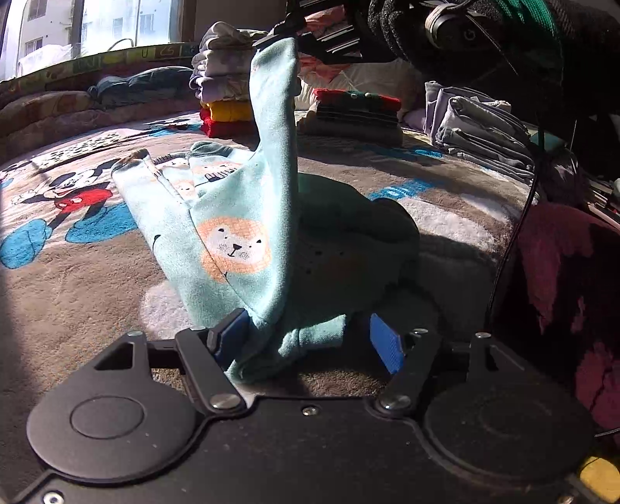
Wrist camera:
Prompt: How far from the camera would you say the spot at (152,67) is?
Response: approximately 125.3 centimetres

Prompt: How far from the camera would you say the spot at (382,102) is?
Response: approximately 58.8 centimetres

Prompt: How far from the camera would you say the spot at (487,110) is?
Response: approximately 56.0 centimetres

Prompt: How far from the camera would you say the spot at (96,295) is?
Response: approximately 15.5 centimetres

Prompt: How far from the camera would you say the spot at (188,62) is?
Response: approximately 138.7 centimetres

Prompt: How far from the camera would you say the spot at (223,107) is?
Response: approximately 52.2 centimetres

